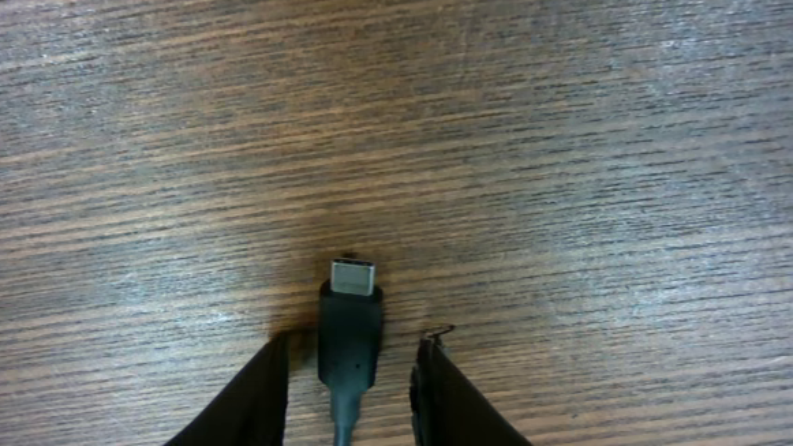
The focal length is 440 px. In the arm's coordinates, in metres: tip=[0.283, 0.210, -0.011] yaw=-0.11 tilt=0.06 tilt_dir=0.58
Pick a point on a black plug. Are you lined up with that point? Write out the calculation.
Black plug: pixel (351, 311)
Where the gripper would land: (350, 362)
Gap right in the image ≈ 0.000 m
Gap up in the image ≈ 0.015 m
Image right, in the arm's axes = (cos(yaw), sin(yaw)) = (cos(-0.11), sin(-0.11)) = (0.994, -0.110)
Image up, in the arm's axes = (-sin(yaw), cos(yaw)) = (0.110, 0.994)
Move = gap right * image right + gap up * image up = 0.000 * (0.994, -0.110) + 0.015 * (0.110, 0.994) = (0.002, 0.015) m
Target = tip + move = (0.283, 0.210) + (0.002, 0.015) = (0.285, 0.225) m
Length of the move = sqrt(0.002^2 + 0.015^2) = 0.015 m
Lined up (within 0.02 m)? 0.015 < 0.02, so yes
